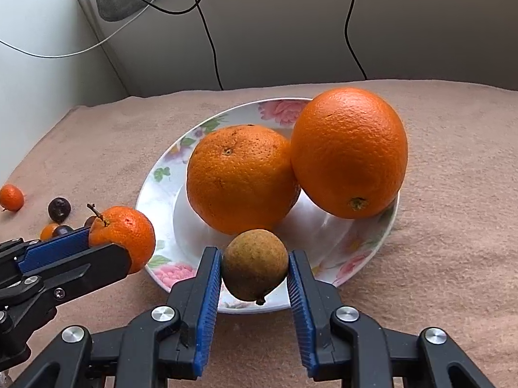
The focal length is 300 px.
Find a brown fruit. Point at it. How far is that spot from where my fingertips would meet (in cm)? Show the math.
Where the fingertips would meet: at (253, 264), depth: about 12.9 cm
Brown fruit: at (255, 271), depth: about 10.7 cm
Ahead = object depth - fingertip depth = 10.7 - 12.9 = -2.2 cm
Right of the fingertips: about 0.1 cm
Down from the fingertips: about -0.3 cm
Distance = sqrt(ahead^2 + right^2 + down^2) = sqrt((-2.2)^2 + 0.1^2 + (-0.3)^2) = 2.2 cm
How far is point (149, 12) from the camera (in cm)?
44.1
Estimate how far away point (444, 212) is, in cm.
16.6
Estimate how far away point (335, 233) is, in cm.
16.8
